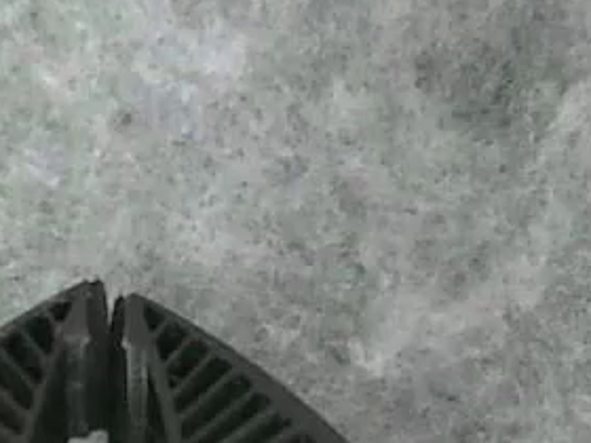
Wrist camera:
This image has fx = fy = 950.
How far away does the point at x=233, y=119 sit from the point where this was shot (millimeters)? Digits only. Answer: 135
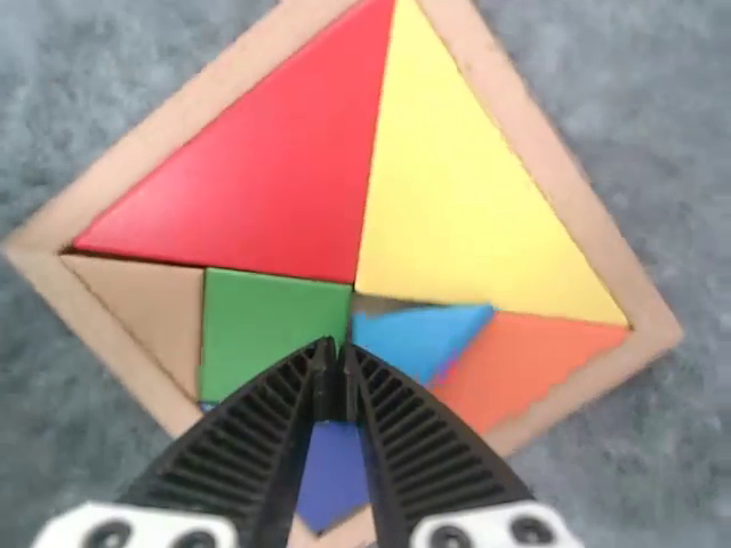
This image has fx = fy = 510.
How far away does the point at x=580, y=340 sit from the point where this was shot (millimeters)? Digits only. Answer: 130
